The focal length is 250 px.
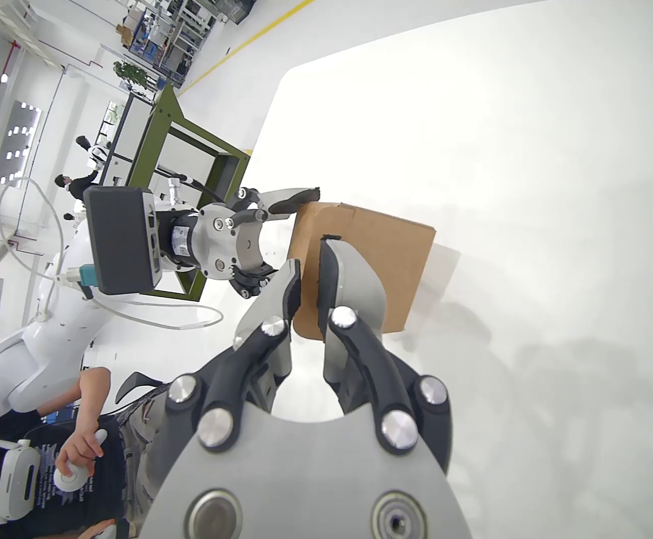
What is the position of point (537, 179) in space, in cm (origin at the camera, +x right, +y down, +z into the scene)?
(17.2, -6.3, 17.3)

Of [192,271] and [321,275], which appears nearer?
[321,275]

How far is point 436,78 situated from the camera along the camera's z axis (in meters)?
0.25

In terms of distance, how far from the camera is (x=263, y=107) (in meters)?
2.02

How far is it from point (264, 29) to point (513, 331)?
11.361ft

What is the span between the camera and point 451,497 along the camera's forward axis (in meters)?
0.04

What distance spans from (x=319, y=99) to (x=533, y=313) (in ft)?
1.35

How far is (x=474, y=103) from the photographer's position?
0.710 ft

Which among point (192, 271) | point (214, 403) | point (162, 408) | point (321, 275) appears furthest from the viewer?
point (192, 271)

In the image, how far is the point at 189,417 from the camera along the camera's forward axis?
0.06 meters

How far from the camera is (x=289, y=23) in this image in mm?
2051

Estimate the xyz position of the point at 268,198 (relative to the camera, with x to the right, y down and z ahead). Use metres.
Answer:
(-0.042, -0.056, 0.219)

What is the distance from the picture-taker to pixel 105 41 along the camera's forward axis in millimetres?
4117

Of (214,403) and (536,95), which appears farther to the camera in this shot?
(536,95)

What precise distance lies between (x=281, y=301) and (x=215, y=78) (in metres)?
4.43

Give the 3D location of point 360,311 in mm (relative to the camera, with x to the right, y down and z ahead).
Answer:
(19, 20, 99)

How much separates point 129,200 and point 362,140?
0.27 meters

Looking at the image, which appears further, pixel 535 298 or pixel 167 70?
pixel 167 70

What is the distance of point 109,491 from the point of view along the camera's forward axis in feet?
1.97

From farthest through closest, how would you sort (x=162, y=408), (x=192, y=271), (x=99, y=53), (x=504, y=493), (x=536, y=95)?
(x=99, y=53) > (x=192, y=271) > (x=162, y=408) > (x=536, y=95) > (x=504, y=493)

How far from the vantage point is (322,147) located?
0.37 m

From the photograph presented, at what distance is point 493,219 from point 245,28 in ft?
13.75

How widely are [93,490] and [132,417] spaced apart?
19.5 centimetres
